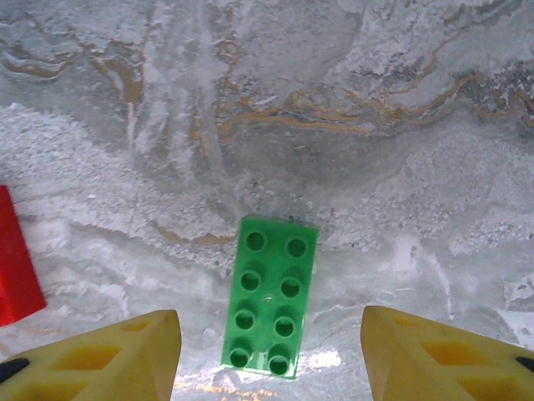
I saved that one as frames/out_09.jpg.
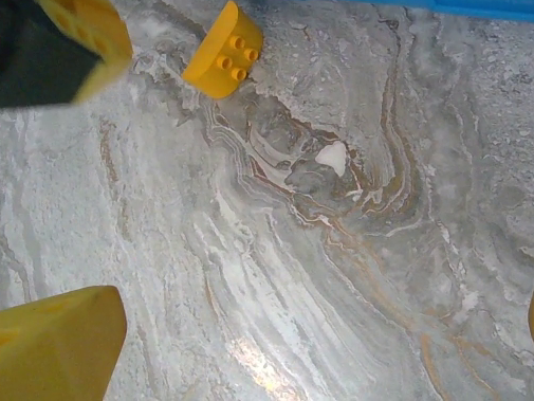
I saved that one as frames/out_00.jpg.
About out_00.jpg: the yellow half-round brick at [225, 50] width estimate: 3.7 cm
